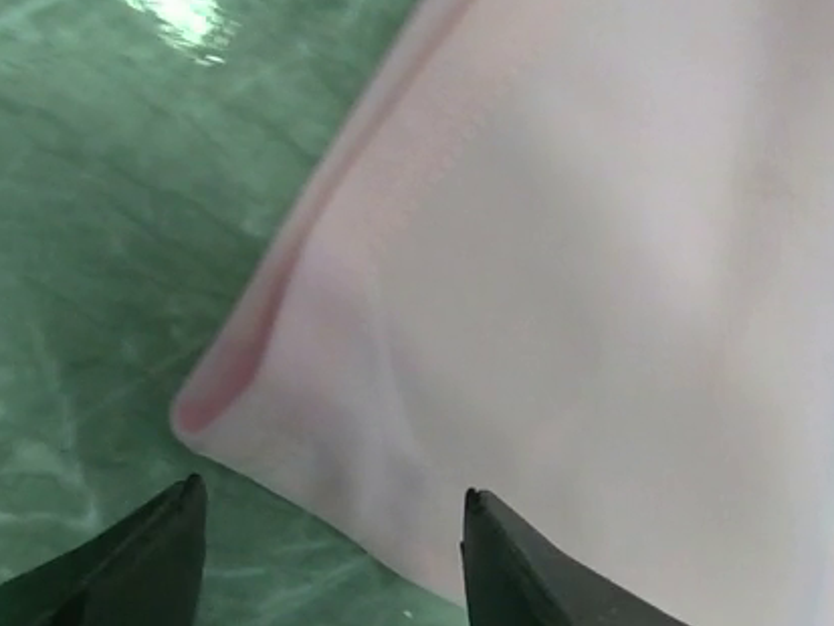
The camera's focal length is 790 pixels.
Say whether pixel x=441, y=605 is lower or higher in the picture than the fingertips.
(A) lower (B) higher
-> A
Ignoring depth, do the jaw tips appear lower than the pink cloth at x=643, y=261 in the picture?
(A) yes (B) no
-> A
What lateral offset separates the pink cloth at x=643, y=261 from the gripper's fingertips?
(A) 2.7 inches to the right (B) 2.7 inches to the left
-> A
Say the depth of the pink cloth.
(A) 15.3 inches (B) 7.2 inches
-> B
